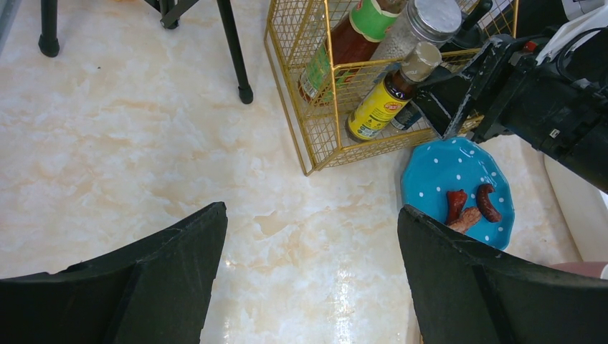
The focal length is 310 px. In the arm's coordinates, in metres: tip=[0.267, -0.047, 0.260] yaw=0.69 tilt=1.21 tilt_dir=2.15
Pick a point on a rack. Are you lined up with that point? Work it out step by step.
Rack: pixel (311, 120)
Spot straight below the gripper: (251, 251)
Gap right in the image ≈ 0.072 m
Gap up in the image ≈ 0.179 m
Image right, in the arm's axes = (cos(yaw), sin(yaw)) = (cos(0.69), sin(0.69)) = (0.771, 0.637)
Image up, in the arm's axes = (-sin(yaw), cos(yaw)) = (-0.637, 0.771)
Move = gap right × image right + gap up × image up = 0.072 × (0.771, 0.637) + 0.179 × (-0.637, 0.771) = (-0.059, 0.184) m
Goal = tip + move = (0.267, -0.047) + (-0.059, 0.184) = (0.208, 0.137) m
Length of the move = √((-0.059)² + 0.184²) = 0.193 m
Lined up (within 0.02 m)? 0.193 ≥ 0.02, so no
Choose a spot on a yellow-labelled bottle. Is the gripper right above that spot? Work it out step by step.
Yellow-labelled bottle: pixel (389, 96)
Spot straight below the gripper: (251, 251)
Gap right in the image ≈ 0.117 m
Gap up in the image ≈ 0.148 m
Image right, in the arm's axes = (cos(yaw), sin(yaw)) = (cos(0.69), sin(0.69)) = (0.771, 0.637)
Image up, in the arm's axes = (-sin(yaw), cos(yaw)) = (-0.637, 0.771)
Move = gap right × image right + gap up × image up = 0.117 × (0.771, 0.637) + 0.148 × (-0.637, 0.771) = (-0.004, 0.189) m
Goal = tip + move = (0.267, -0.047) + (-0.004, 0.189) = (0.263, 0.142) m
Length of the move = √((-0.004)² + 0.189²) = 0.189 m
Lined up (within 0.02 m)? 0.189 ≥ 0.02, so no
